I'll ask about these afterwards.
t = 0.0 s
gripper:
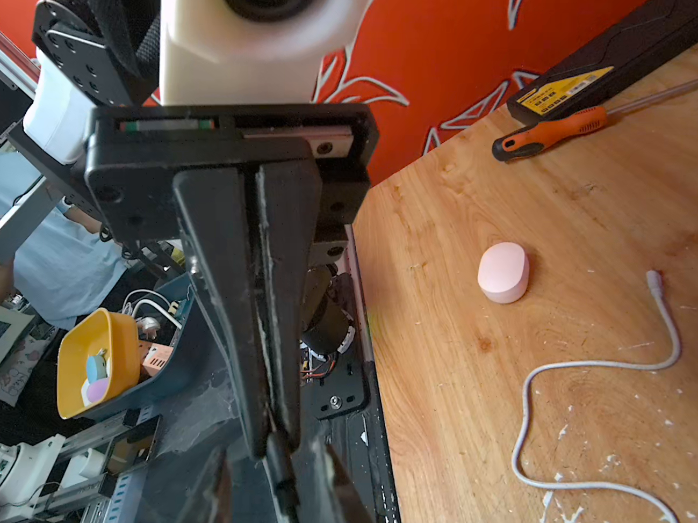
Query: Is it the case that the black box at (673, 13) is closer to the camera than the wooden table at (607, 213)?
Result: no
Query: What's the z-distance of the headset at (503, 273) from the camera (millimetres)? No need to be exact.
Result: 397
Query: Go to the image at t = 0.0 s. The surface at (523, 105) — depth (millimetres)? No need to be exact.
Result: 537
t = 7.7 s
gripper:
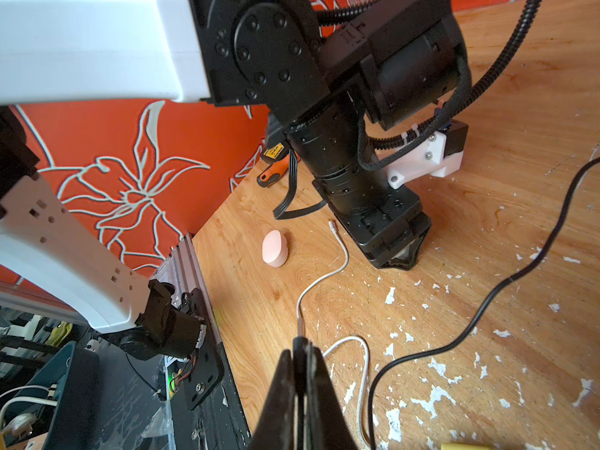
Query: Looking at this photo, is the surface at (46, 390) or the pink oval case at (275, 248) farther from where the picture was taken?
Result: surface at (46, 390)
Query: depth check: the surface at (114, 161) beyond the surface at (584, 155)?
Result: yes
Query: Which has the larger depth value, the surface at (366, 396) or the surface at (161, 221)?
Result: surface at (161, 221)
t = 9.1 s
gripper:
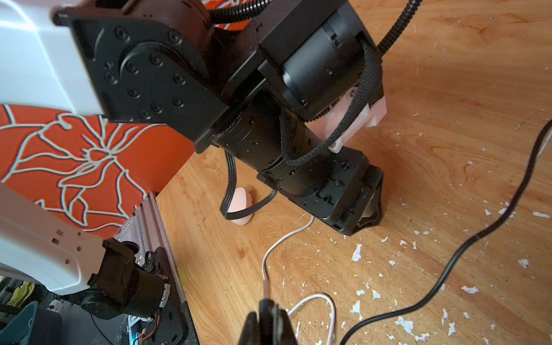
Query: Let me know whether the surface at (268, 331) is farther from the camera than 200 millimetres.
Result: no
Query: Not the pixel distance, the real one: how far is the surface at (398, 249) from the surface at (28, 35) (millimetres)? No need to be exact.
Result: 325
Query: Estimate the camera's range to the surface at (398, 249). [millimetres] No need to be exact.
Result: 271
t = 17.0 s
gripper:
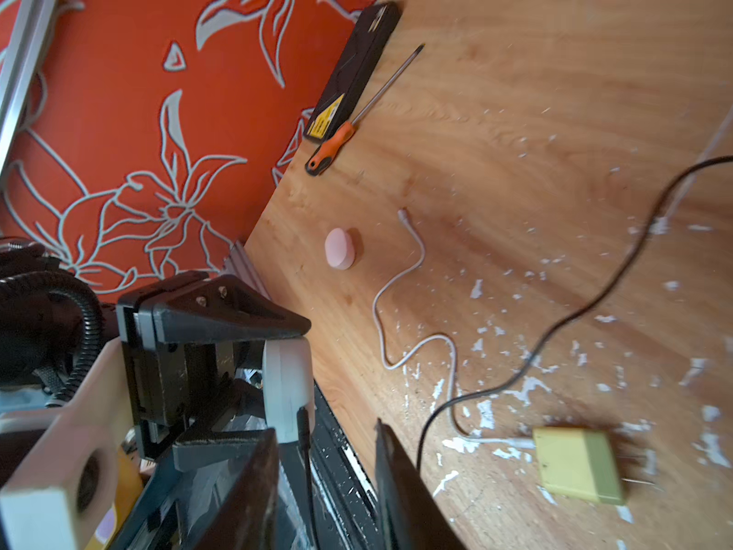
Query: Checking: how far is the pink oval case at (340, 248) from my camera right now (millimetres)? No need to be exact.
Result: 447
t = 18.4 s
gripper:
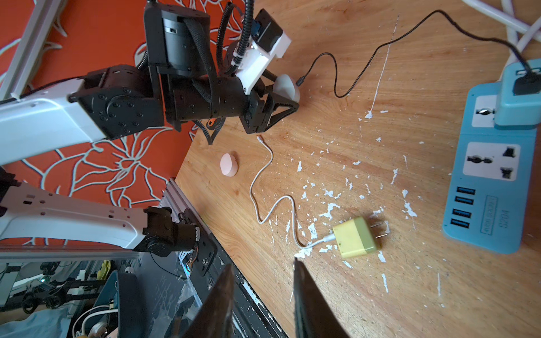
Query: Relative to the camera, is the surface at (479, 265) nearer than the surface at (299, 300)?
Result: no
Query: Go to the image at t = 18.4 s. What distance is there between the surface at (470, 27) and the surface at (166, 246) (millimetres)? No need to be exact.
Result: 623
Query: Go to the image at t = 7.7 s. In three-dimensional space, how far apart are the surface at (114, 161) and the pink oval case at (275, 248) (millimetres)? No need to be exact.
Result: 422
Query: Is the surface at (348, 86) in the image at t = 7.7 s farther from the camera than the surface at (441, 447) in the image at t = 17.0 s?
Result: no
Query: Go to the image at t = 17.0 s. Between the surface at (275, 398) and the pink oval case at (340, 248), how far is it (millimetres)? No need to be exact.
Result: 310
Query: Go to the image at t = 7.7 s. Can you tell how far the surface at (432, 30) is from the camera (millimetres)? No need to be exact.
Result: 157
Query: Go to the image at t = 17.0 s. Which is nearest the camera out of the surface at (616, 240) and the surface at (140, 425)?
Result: surface at (140, 425)
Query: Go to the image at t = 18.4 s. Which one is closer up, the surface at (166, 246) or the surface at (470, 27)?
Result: surface at (470, 27)
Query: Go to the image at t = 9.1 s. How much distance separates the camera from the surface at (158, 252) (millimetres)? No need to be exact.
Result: 499
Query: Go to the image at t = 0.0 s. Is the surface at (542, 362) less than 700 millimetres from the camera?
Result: yes
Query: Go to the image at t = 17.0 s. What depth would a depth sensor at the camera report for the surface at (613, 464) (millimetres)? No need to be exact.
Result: 233
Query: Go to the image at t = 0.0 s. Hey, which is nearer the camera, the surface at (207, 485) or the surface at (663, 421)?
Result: surface at (207, 485)
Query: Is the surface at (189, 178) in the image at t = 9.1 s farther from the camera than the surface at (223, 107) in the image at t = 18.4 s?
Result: yes
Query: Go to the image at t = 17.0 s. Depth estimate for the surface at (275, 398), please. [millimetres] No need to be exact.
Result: 152
